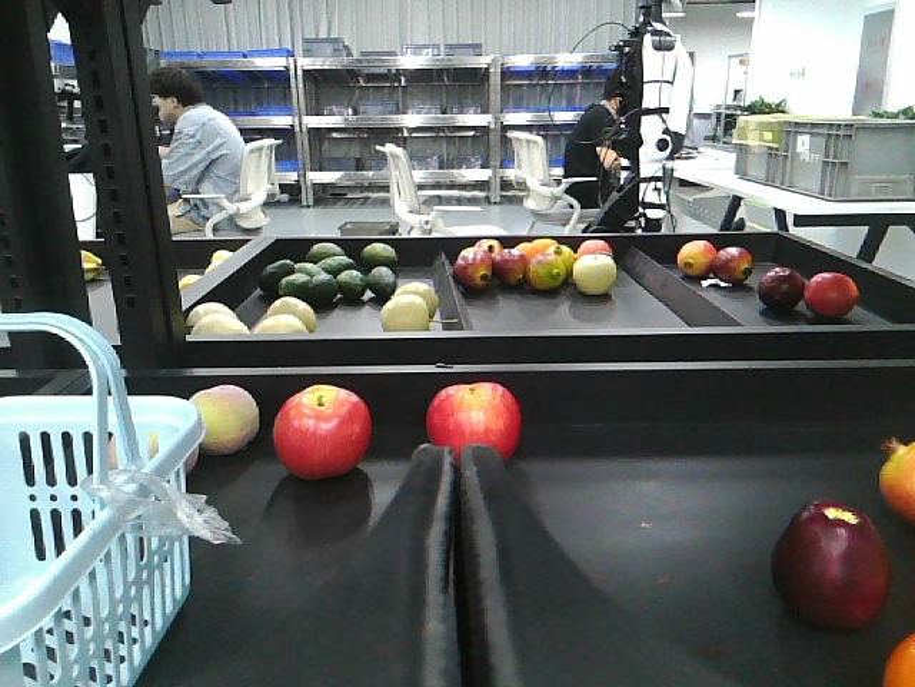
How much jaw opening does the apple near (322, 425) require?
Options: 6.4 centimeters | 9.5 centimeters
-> 9.5 centimeters
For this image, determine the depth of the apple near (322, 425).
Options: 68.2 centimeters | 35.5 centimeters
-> 68.2 centimeters
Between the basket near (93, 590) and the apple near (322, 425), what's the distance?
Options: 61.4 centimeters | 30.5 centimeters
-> 30.5 centimeters
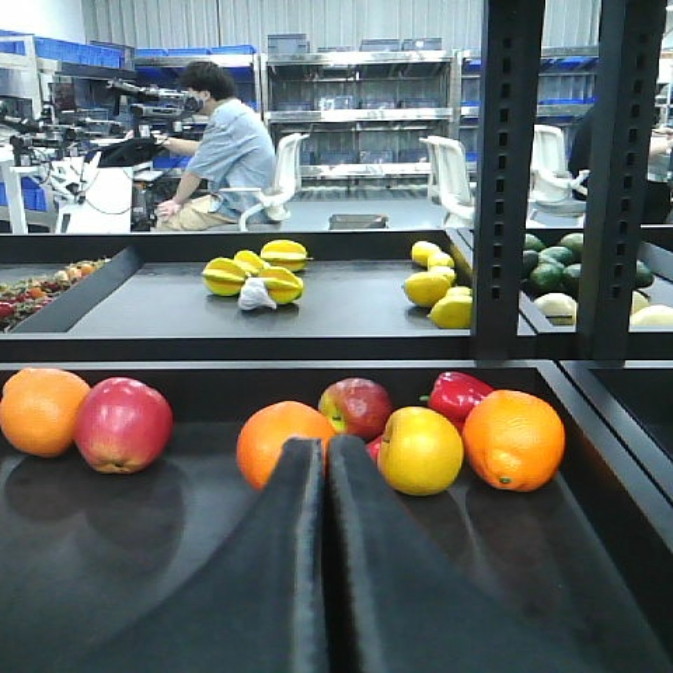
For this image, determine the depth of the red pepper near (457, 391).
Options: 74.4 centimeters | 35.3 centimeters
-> 74.4 centimeters
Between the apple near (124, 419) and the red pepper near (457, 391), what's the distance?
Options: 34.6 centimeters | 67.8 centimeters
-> 34.6 centimeters
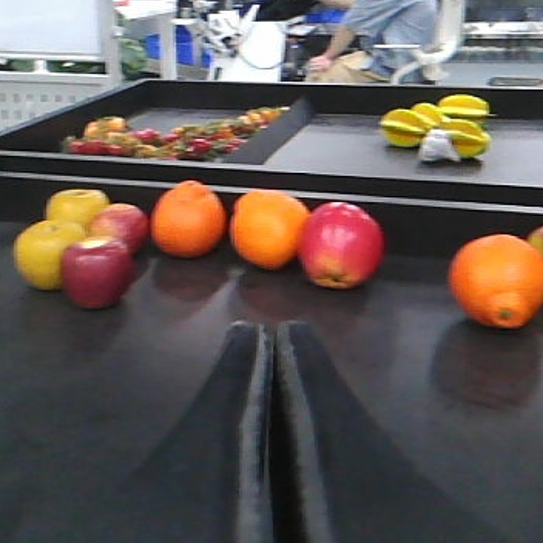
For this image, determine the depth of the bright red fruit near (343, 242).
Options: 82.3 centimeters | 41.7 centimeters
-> 82.3 centimeters
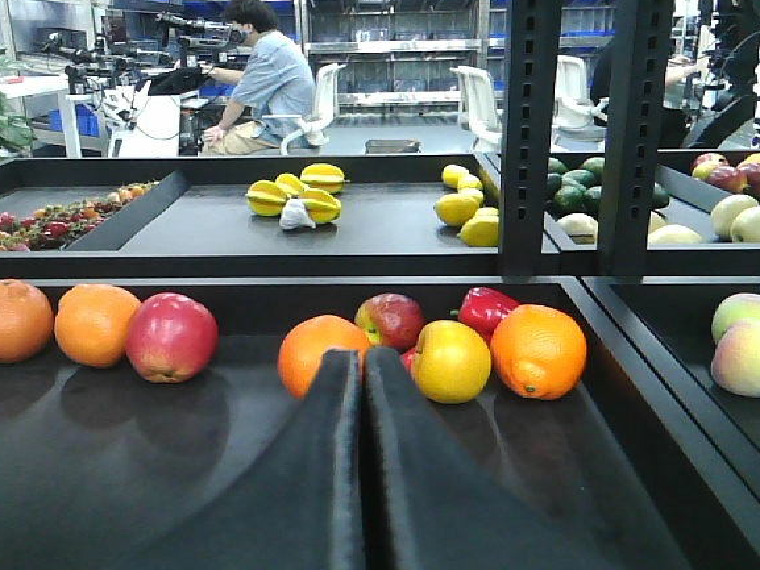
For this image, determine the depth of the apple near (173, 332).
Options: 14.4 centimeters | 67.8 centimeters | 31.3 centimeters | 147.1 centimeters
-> 67.8 centimeters
